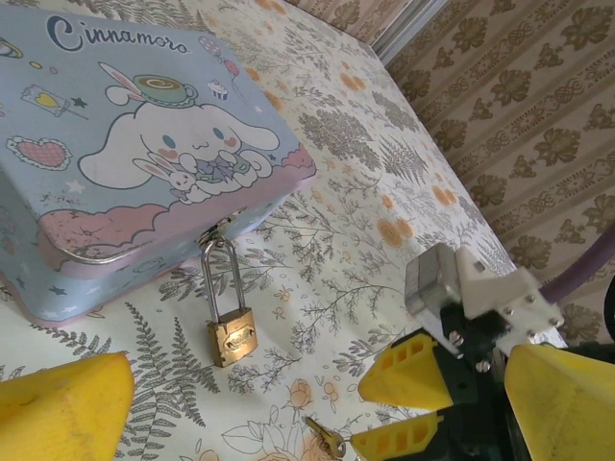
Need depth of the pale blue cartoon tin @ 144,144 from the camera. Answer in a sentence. The pale blue cartoon tin @ 144,144 sits 0.174 meters from the camera.
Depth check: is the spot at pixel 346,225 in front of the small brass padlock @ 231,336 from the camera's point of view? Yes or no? no
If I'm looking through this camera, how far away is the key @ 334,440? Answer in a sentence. The depth of the key @ 334,440 is 0.241 meters.
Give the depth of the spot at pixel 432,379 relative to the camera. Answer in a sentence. From where the picture was taken, the spot at pixel 432,379 is about 0.219 meters away.
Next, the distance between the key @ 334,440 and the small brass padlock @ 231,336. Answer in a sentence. From the key @ 334,440 to the small brass padlock @ 231,336 it is 0.100 meters.
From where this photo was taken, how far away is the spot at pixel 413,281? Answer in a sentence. The spot at pixel 413,281 appears at a camera distance of 0.177 meters.
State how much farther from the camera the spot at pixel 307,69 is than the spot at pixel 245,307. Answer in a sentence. From the camera, the spot at pixel 307,69 is more distant than the spot at pixel 245,307 by 0.302 meters.
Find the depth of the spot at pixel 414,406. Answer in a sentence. The distance between the lens and the spot at pixel 414,406 is 0.235 meters.
